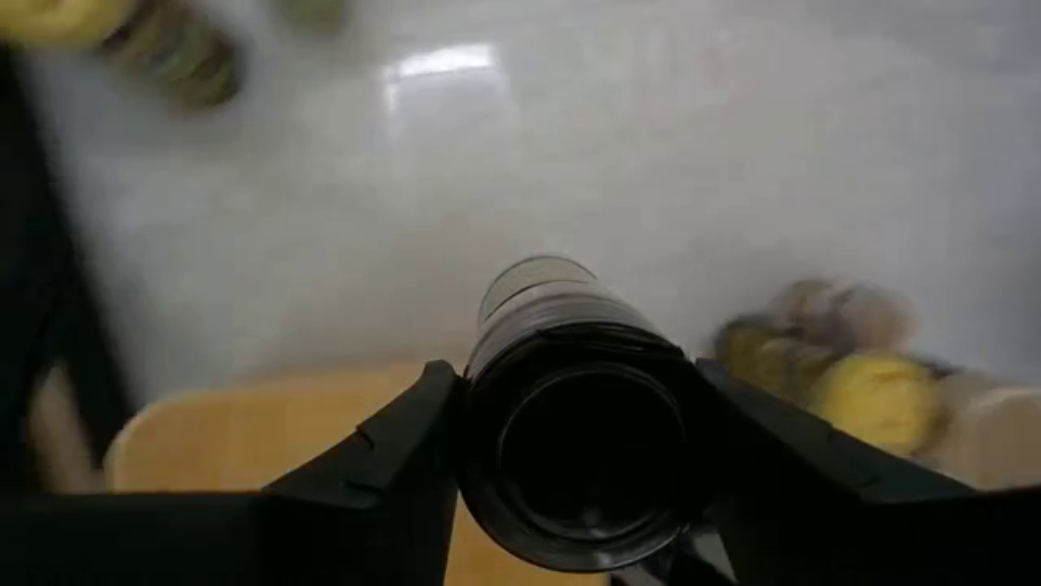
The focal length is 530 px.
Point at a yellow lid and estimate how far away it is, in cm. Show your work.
Location: (875, 401)
Opposite edges: (828, 371), (933, 423)
Size in the image = sqrt((933 - 828)^2 + (423 - 371)^2) = 117 px
True size ≈ 5.6 cm
Depth = focal length * true size / size in the image = 530 * 5.6 / 117 = 25.4 cm
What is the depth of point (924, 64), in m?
0.316
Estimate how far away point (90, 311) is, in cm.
27.5
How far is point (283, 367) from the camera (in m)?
0.303
